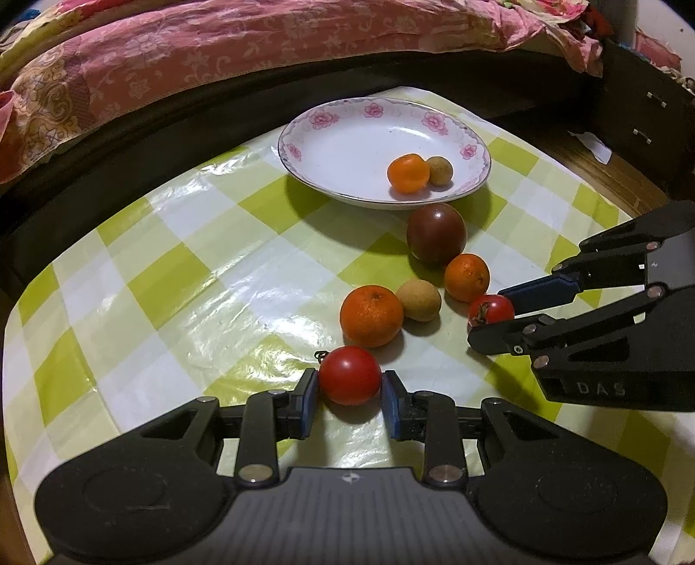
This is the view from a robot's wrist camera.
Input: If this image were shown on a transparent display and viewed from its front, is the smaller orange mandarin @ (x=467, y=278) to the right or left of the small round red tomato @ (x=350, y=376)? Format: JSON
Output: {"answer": "right"}
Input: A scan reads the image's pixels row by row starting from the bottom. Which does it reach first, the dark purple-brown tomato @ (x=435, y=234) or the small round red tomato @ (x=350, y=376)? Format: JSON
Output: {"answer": "the small round red tomato"}
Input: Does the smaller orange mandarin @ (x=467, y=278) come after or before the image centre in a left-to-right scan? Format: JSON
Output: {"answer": "after"}
